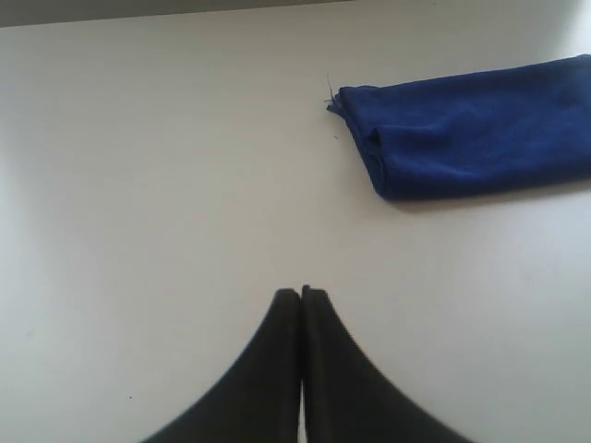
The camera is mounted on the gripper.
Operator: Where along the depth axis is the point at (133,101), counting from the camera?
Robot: About 45.7 cm
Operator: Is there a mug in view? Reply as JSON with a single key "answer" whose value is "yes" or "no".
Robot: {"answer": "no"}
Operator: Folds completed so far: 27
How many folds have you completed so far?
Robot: 27 folds
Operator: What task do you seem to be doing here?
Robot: Folding a cloth
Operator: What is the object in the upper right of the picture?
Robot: It is a folded dark blue cloth, like a towel.
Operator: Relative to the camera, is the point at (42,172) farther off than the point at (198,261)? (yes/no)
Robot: Yes
